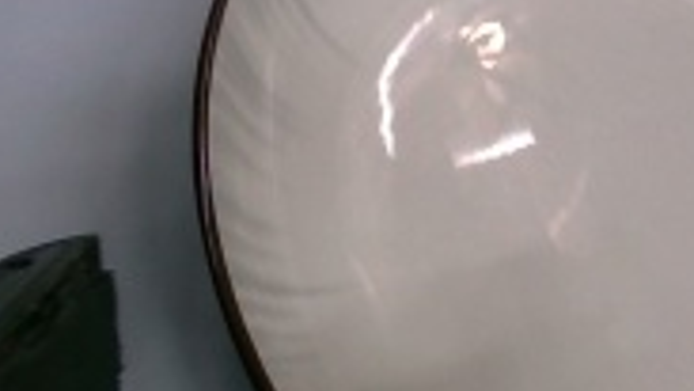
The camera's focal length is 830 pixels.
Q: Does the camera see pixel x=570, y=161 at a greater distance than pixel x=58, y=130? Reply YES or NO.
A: YES
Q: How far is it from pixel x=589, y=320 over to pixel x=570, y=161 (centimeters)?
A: That's roughly 3.5 cm.
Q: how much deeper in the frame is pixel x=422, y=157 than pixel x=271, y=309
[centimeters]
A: Something like 2.7 cm.
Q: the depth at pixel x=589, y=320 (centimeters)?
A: Around 16.1 cm.
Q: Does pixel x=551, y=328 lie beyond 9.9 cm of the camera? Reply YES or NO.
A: YES
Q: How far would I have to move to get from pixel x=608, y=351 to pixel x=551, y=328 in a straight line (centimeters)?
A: About 1.2 cm.
